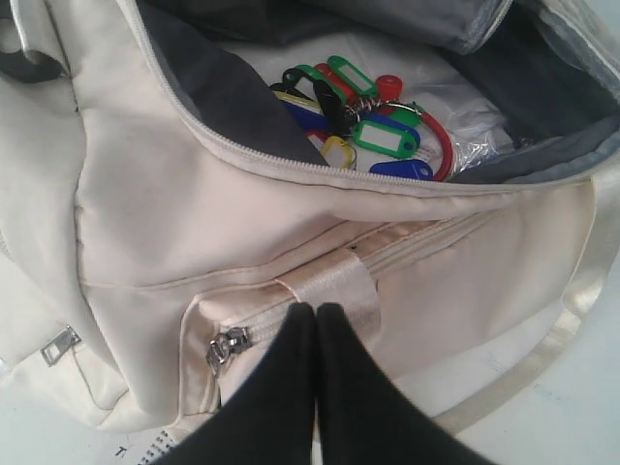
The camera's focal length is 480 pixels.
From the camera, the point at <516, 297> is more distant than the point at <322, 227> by 12.8 cm.
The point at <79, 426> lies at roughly 29.3 cm from the camera.
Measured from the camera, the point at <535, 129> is 36.6 cm away.
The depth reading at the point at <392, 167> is 32.9 cm.
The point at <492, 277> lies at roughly 29.2 cm from the camera.
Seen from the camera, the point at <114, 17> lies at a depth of 20.4 cm.
